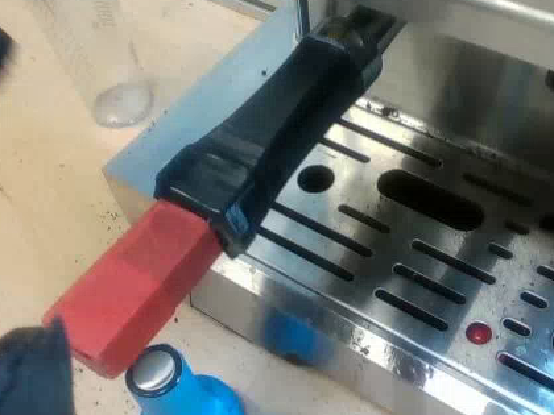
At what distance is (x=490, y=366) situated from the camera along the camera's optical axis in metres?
0.327

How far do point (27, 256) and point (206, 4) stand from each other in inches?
9.38

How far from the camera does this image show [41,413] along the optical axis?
9.6 cm

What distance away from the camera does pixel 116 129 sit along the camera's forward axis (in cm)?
53.4

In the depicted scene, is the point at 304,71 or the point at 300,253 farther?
the point at 300,253

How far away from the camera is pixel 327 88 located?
9.74 inches

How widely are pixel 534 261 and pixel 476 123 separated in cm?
7.8

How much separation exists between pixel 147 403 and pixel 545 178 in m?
0.211

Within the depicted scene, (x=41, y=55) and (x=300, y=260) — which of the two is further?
(x=41, y=55)

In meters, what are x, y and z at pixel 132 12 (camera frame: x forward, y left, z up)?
(0.612, 0.108, 0.146)

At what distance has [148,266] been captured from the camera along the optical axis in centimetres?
21.3

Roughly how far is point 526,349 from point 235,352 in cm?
15.1

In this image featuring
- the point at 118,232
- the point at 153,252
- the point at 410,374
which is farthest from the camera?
the point at 118,232

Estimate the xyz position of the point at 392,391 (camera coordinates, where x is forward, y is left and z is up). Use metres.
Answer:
(0.349, -0.050, -0.080)

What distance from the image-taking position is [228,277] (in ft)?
1.243

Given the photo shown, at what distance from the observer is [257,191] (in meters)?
0.227

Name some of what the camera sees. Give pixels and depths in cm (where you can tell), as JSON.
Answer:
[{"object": "slotted drip tray", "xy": [439, 258], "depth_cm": 36.8}, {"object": "empty measuring glass", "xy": [83, 19]}]

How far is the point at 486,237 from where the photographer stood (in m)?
0.368
